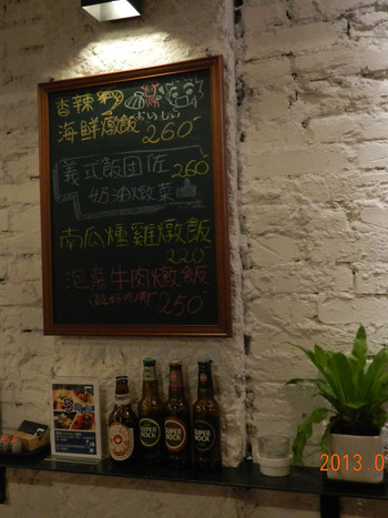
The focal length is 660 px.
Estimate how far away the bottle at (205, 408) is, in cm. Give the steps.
Edge pixels: (205, 360), (208, 471)
True span ≈ 24.2 cm
Span in pixels = √((208 - 205)² + (471 - 360)²) = 111 px
Depth = focal length × true span / span in pixels = 660 × 24.2 / 111 = 143.9 cm
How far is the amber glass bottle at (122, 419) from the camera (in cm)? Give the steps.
Edge pixels: (123, 375), (123, 464)
True span ≈ 20.4 cm
Span in pixels = 464 - 375 = 89 px
Depth = focal length × true span / span in pixels = 660 × 20.4 / 89 = 151.3 cm
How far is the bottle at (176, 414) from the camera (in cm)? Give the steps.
Edge pixels: (175, 361), (177, 468)
True span ≈ 24.0 cm
Span in pixels = √((177 - 175)² + (468 - 361)²) = 107 px
Depth = focal length × true span / span in pixels = 660 × 24.0 / 107 = 148.0 cm
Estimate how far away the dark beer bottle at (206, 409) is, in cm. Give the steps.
Edge pixels: (205, 360), (208, 471)
True span ≈ 24.2 cm
Span in pixels = √((208 - 205)² + (471 - 360)²) = 111 px
Depth = focal length × true span / span in pixels = 660 × 24.2 / 111 = 143.9 cm
